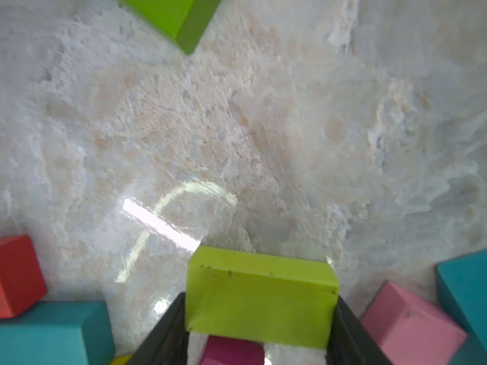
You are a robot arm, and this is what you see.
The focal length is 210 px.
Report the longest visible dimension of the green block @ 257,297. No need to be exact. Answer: 0.06 metres
